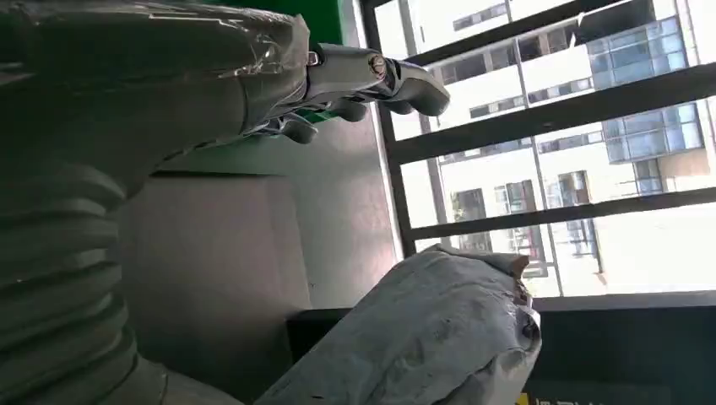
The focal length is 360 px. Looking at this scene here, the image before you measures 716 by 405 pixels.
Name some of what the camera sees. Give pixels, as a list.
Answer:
- parcel (422,346)

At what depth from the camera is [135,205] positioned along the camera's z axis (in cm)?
23.5

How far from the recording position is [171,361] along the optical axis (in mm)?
237
